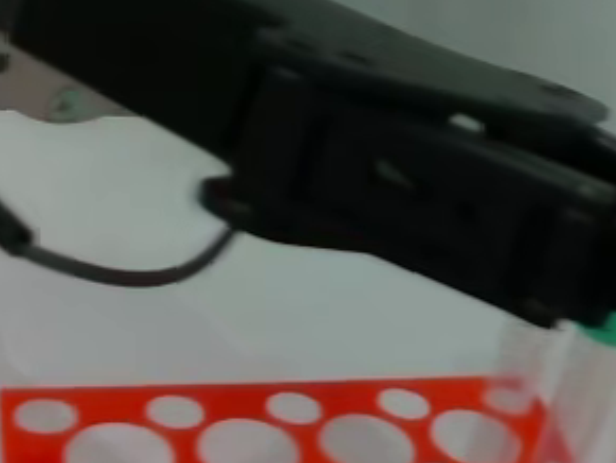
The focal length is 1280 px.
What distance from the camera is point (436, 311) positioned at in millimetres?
531

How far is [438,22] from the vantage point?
36.74 inches

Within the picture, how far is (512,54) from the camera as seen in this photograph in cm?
83.6

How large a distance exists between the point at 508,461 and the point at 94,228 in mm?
217

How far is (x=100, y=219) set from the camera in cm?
54.2

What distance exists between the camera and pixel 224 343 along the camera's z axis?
1.587 ft

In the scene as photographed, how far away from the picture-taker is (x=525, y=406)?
40.2 centimetres

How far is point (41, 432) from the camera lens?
39.8cm

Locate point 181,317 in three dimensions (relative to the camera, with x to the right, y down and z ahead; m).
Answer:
(-0.047, 0.032, 0.491)

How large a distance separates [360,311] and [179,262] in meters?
0.074

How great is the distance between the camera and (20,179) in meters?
0.564

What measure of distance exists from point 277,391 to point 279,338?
0.089 meters

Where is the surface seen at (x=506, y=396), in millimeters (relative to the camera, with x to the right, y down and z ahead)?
(62, 52, 406)

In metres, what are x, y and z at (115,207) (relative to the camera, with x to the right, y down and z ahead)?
(-0.080, -0.011, 0.551)

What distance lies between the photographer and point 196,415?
0.393m
